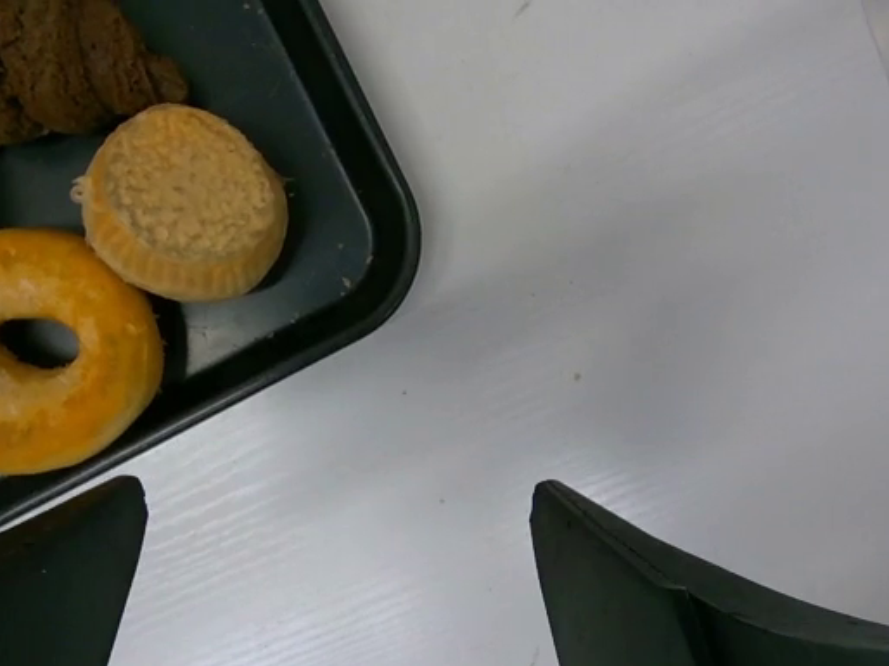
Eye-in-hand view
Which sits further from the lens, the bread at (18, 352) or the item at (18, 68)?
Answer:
the bread
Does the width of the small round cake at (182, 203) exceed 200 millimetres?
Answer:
no
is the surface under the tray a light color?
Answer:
yes, the surface under the tray is white.
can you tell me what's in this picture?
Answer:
a dark tray holding a few baked goods sits on a white surface, with two dark gripper fingers at the bottom of the view.
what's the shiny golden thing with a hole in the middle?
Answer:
it's a ring-shaped baked good that looks like a donut or bagel.
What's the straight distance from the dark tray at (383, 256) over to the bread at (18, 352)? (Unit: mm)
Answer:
143 millimetres
